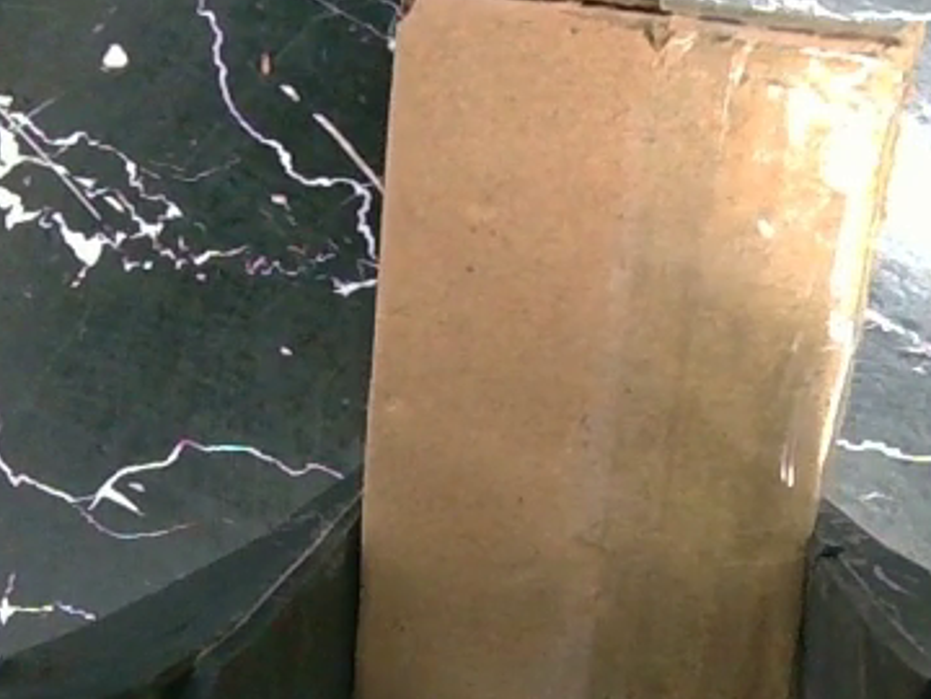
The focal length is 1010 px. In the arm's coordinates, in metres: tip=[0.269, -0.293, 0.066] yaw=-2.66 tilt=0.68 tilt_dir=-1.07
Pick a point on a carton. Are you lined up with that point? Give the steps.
Carton: pixel (637, 185)
Going straight down, the gripper lands at: (572, 492)
Offset right in the image: about 0.008 m
Offset up in the image: about 0.045 m
Image right, in the arm's axes = (cos(yaw), sin(yaw)) = (cos(-2.66), sin(-2.66)) = (-0.886, -0.463)
Image up, in the arm's axes = (-sin(yaw), cos(yaw)) = (0.463, -0.886)
Move = offset right * image right + offset up * image up = 0.008 * (-0.886, -0.463) + 0.045 * (0.463, -0.886) = (0.014, -0.044) m
Goal = tip + move = (0.269, -0.293) + (0.014, -0.044) = (0.283, -0.337) m
Distance to move = sqrt(0.014^2 + (-0.044)^2) = 0.046 m
Lined up (within 0.02 m)? 0.046 >= 0.02, so no
